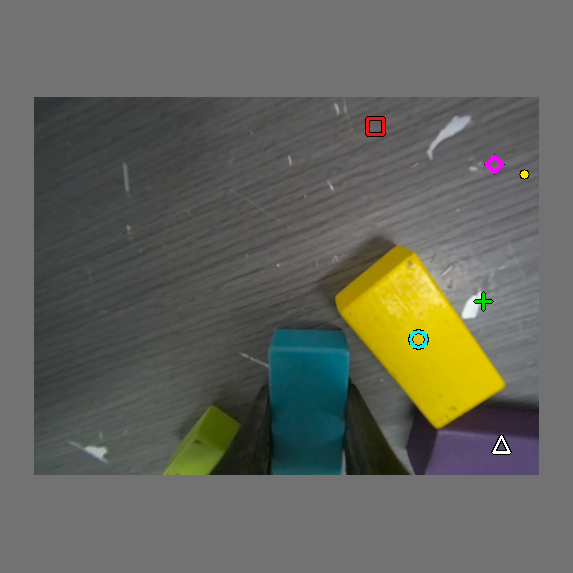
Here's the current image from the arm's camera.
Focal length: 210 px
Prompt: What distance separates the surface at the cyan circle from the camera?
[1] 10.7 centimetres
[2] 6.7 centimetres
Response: [2] 6.7 centimetres

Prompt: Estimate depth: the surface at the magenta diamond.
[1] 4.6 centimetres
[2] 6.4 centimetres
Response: [2] 6.4 centimetres

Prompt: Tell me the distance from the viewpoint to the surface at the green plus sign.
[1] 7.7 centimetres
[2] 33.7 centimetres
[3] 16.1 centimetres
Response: [1] 7.7 centimetres

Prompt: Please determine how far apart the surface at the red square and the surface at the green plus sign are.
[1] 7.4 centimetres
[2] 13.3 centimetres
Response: [1] 7.4 centimetres

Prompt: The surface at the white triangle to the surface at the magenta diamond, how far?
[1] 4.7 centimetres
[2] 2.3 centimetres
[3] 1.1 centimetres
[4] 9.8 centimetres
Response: [4] 9.8 centimetres

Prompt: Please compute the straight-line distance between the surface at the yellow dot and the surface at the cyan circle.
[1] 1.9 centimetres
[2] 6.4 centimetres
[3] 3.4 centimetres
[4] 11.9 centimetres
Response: [2] 6.4 centimetres

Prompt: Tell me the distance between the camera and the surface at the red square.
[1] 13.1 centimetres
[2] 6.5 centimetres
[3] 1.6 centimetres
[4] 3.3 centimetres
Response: [2] 6.5 centimetres

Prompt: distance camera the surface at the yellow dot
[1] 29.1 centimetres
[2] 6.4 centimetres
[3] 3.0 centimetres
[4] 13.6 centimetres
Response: [2] 6.4 centimetres

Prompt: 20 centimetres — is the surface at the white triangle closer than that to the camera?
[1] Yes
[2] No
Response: [1] Yes

